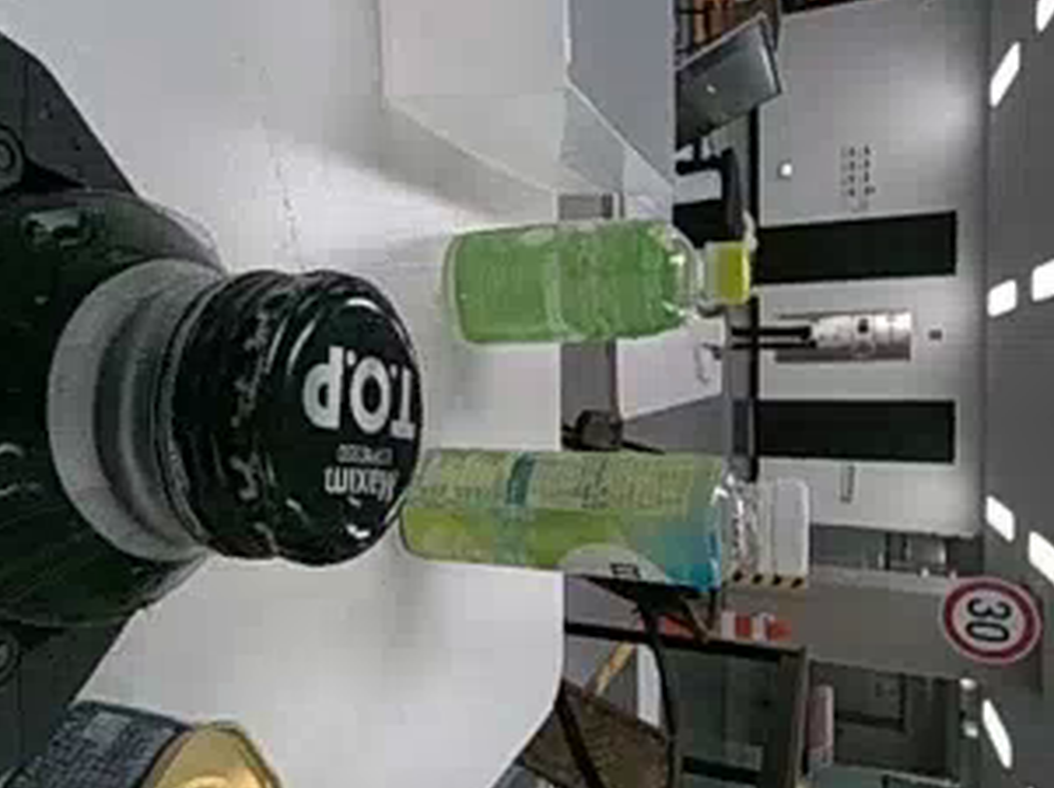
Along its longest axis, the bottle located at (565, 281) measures 6.0 in.
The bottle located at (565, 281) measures 2.3 in across.
